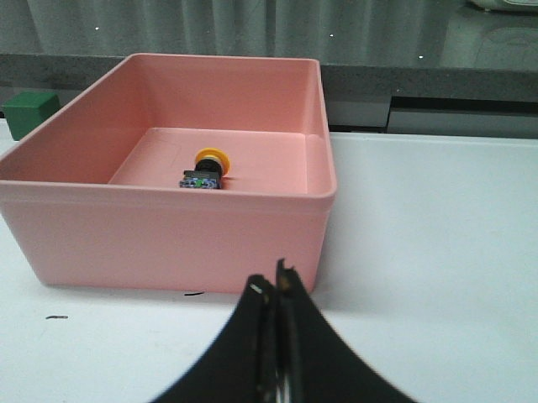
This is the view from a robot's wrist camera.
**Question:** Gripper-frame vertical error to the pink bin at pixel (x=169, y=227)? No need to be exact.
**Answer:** Move 2 inches down.

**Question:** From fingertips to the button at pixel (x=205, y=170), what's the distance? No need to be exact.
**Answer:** Estimated at 13 inches.

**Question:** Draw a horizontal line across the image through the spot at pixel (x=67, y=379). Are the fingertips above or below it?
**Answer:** The fingertips appear above the spot at pixel (x=67, y=379) in the image.

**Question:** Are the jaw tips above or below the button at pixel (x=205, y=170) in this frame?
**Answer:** The jaw tips appear below the button at pixel (x=205, y=170) in the frame.

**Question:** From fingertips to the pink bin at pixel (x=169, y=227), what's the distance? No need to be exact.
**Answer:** Estimated at 7 inches.

